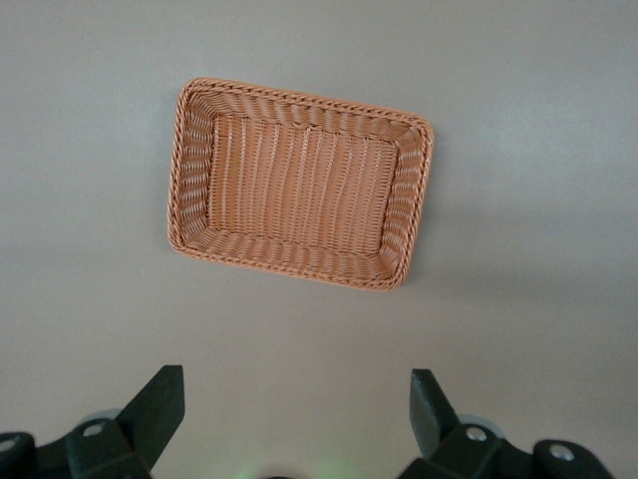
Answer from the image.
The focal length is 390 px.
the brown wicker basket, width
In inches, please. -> 9.5in
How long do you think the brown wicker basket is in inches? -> 13.4in
